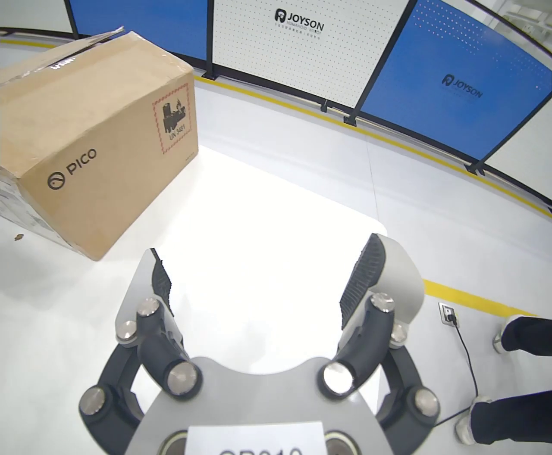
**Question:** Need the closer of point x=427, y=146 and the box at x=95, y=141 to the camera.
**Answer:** The box at x=95, y=141

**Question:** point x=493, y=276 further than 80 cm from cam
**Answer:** Yes

